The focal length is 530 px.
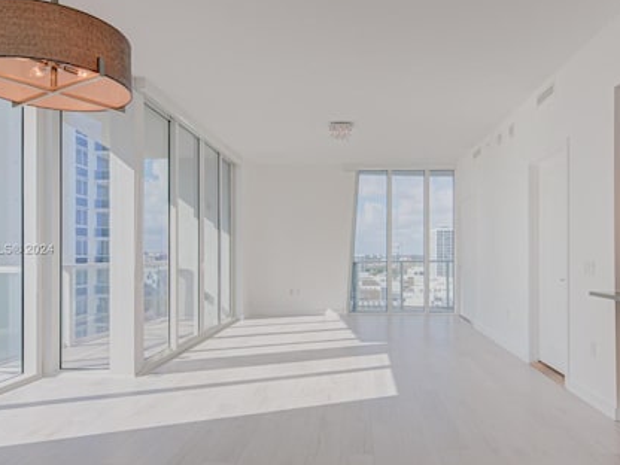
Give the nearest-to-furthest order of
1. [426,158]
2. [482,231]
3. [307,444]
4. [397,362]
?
[307,444], [397,362], [482,231], [426,158]

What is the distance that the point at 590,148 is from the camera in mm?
4128

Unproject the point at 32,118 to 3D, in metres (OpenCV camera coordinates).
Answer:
(-2.58, -1.06, 5.17)

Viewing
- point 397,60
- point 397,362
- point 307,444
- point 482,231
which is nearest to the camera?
point 307,444

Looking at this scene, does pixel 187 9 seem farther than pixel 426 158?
No

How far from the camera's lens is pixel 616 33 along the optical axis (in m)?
3.75

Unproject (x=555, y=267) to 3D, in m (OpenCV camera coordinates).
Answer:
(2.51, 0.36, 5.33)

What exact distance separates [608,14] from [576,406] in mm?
2906

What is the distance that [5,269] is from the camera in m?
4.92

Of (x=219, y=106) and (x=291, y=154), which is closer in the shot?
(x=219, y=106)

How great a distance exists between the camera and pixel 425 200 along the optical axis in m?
9.90

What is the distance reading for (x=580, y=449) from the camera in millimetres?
3138

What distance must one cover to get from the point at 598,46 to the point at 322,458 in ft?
11.8

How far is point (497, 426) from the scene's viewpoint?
3578 millimetres

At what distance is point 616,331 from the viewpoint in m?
3.72

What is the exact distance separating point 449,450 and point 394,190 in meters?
7.24

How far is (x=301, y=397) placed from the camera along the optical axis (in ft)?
14.4

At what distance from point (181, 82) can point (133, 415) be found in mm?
3153

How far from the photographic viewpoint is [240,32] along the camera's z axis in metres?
4.12

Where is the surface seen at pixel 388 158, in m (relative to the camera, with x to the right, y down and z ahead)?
(1.39, -1.30, 9.44)

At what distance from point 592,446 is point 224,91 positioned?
180 inches

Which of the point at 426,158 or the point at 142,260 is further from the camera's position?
the point at 426,158

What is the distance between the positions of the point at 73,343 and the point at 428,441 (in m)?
3.76
